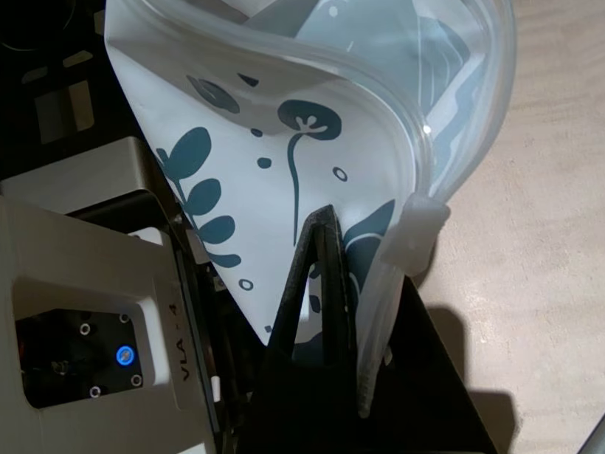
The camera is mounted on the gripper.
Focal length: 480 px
**Question:** Of point (451, 297) and point (12, 306), which lies nearer to the camera?
(A) point (451, 297)
(B) point (12, 306)
**Answer:** B

**Question:** Of point (77, 161) and point (506, 150), which lies nearer to the camera?
(A) point (506, 150)
(B) point (77, 161)
**Answer:** A

**Question:** Let me know the depth of point (455, 252).
(A) 123 mm
(B) 498 mm
(C) 247 mm
**Answer:** C

**Question:** Find the depth of point (594, 19).
(A) 175 mm
(B) 371 mm
(C) 255 mm
**Answer:** C

**Question:** What's the length of the vector from point (594, 19) to point (12, 306)?
(A) 321 mm
(B) 1185 mm
(C) 167 mm
(D) 617 mm
**Answer:** A

**Question:** Give me the range from the camera to point (19, 303).
(A) 1068 mm
(B) 489 mm
(C) 224 mm
(D) 2329 mm
**Answer:** C

